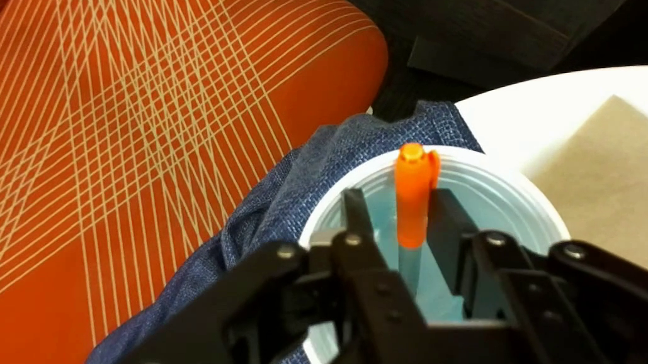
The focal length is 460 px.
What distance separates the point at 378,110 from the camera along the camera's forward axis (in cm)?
99.3

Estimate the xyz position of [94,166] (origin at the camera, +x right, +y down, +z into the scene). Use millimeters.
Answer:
(-291, -19, 577)

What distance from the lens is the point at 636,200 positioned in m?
0.258

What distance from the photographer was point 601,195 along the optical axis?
26.0 centimetres

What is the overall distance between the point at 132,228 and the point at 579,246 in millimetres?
538

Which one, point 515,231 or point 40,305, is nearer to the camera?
point 515,231

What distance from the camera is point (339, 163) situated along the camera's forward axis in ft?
0.941

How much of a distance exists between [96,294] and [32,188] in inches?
6.41

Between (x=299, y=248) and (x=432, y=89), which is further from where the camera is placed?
(x=432, y=89)

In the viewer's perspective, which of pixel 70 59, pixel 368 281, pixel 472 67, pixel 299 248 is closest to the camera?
pixel 368 281

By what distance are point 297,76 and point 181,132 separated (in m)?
0.163

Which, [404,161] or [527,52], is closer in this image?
[404,161]

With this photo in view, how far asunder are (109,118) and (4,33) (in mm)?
199

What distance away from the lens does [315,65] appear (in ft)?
1.916

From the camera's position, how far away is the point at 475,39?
98.8 cm

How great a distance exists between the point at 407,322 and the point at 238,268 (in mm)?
44

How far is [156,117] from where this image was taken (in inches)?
22.68

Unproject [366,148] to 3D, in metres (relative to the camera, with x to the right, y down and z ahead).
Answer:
(0.026, -0.021, 0.284)

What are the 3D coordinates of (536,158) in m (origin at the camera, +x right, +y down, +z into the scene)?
(0.123, -0.014, 0.271)

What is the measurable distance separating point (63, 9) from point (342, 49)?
37.7cm

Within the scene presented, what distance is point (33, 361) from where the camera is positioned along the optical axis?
0.566 meters

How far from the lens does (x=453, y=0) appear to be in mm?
999

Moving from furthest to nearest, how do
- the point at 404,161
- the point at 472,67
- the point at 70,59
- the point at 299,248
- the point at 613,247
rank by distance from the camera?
the point at 472,67 > the point at 70,59 > the point at 613,247 > the point at 404,161 > the point at 299,248
